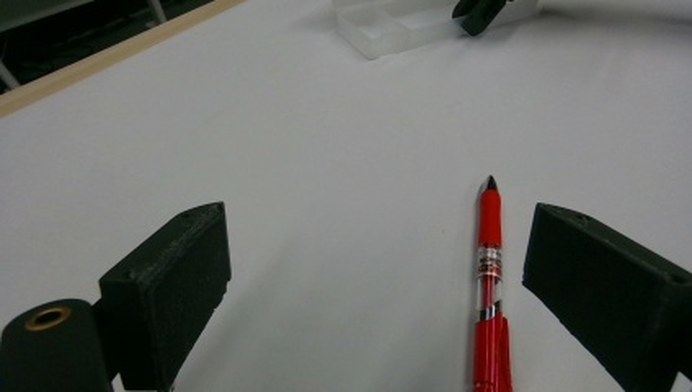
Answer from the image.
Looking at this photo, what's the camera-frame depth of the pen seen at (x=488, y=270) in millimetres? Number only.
170
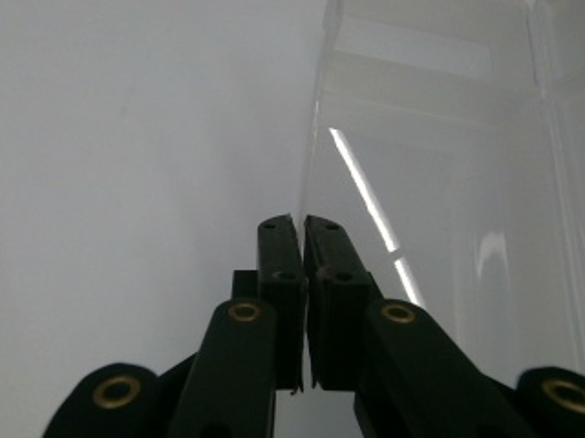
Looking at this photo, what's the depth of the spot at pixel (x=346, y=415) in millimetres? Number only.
118
